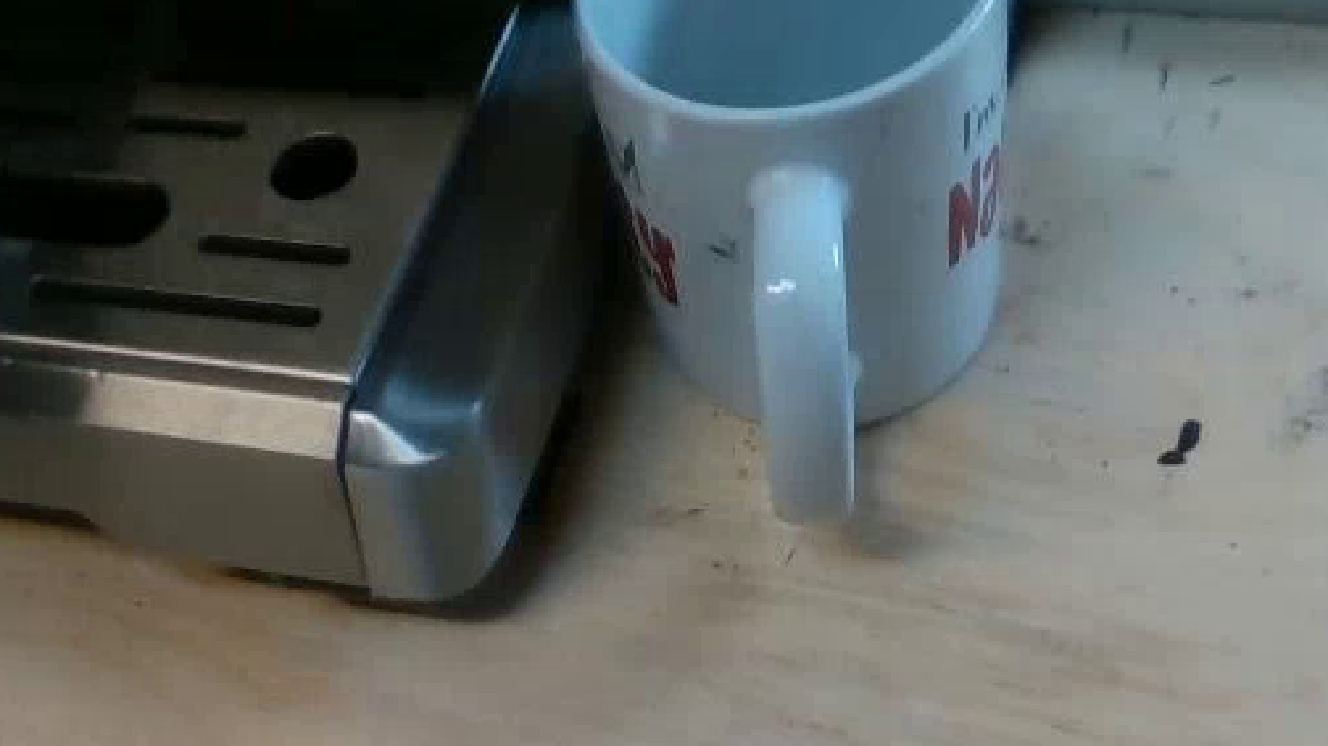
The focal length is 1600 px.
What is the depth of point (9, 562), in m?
0.372
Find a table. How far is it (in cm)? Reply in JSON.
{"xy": [641, 731], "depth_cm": 33.0}
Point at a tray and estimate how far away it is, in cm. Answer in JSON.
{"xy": [167, 309], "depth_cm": 33.3}
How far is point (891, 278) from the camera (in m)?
0.323
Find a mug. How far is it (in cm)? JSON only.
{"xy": [799, 177], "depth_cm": 29.3}
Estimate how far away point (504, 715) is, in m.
0.336
